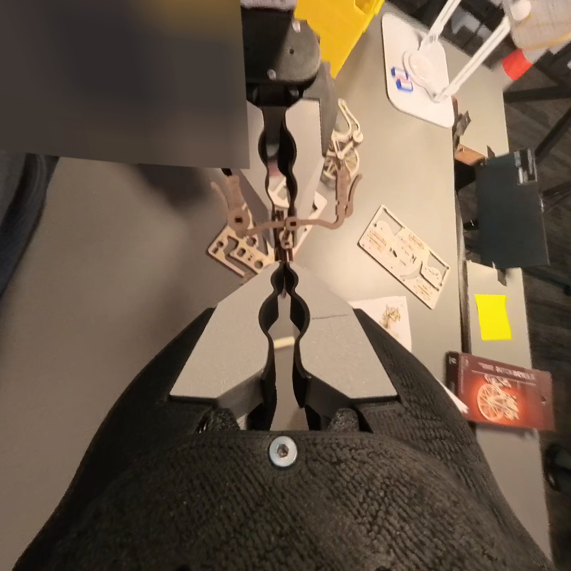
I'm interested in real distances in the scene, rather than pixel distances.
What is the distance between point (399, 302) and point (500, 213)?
0.34 m

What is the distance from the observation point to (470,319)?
0.41 meters

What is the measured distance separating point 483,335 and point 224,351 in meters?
0.50

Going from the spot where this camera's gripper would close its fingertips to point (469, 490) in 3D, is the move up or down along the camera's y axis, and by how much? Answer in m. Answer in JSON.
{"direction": "down", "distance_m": 0.054}

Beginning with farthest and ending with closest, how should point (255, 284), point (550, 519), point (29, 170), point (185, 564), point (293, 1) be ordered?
point (550, 519)
point (29, 170)
point (293, 1)
point (255, 284)
point (185, 564)

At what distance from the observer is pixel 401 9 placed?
5.559 ft

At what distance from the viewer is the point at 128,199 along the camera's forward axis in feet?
0.88

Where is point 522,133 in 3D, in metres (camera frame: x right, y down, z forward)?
(1.911, -1.230, 1.933)

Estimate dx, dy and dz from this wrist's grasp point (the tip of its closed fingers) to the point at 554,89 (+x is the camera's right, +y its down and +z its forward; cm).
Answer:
(151.4, -108.5, 119.3)

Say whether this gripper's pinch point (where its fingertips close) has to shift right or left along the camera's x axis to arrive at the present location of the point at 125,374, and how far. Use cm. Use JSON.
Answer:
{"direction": "left", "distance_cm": 15.8}

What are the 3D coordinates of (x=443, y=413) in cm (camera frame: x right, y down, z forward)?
(4.0, 3.2, 6.1)

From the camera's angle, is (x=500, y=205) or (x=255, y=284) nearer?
(x=255, y=284)

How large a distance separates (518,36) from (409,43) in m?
0.24

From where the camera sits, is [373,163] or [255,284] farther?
[373,163]

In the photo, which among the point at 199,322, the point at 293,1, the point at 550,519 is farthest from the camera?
the point at 550,519

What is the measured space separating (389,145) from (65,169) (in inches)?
18.28

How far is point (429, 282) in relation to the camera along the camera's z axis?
393mm

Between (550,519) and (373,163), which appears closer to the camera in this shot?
(373,163)

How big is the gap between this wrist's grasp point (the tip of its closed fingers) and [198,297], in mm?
158

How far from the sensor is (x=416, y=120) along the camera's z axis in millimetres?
460

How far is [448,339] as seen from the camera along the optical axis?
0.39 meters

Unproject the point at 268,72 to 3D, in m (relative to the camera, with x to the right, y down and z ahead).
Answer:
(-0.011, -0.142, 0.160)

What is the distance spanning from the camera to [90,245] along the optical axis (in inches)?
9.74

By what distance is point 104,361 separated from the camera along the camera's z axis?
0.23 m

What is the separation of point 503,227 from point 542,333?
1729 mm

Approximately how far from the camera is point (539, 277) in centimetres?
167.4

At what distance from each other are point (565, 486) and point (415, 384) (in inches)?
92.53
